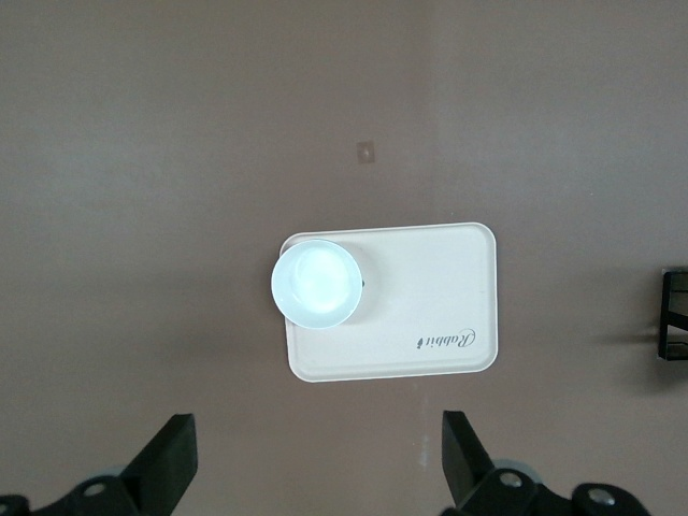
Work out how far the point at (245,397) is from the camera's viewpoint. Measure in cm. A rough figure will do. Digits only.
62
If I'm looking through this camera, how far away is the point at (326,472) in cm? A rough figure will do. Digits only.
64
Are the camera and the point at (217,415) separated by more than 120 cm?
no
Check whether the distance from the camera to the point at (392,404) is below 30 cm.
no
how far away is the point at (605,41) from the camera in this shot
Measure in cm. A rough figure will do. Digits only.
56
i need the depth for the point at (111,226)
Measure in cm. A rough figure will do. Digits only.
59
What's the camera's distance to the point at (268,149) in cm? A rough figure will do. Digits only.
58
